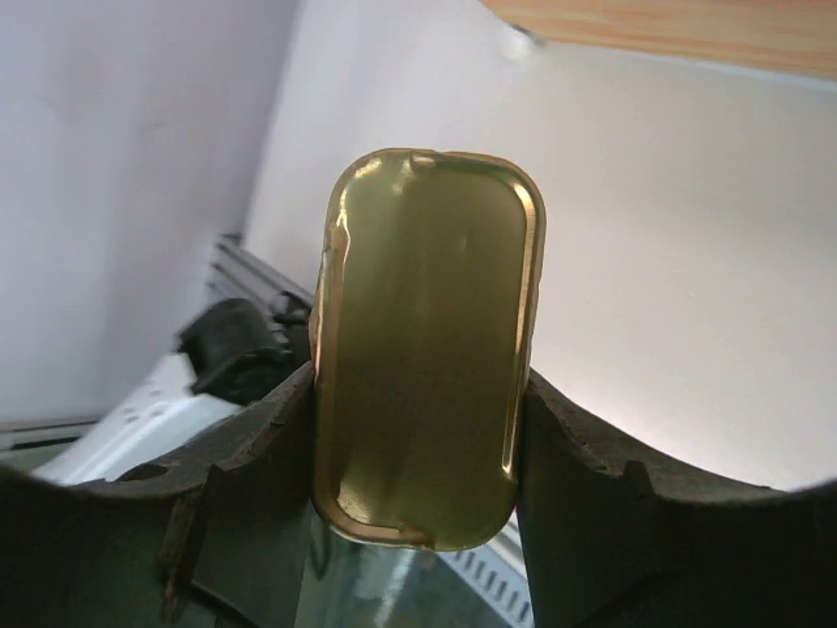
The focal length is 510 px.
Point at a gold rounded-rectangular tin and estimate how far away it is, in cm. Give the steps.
Position in the image: (423, 319)
Endpoints: (398, 544), (441, 153)
Size in the image = sqrt((441 - 398)^2 + (544 - 153)^2) = 393 px
Physical size ≈ 9.1 cm
Depth = focal length * physical size / size in the image = 510 * 9.1 / 393 = 11.8 cm
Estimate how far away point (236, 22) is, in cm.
64.2
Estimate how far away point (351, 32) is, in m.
0.538
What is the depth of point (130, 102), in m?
0.601
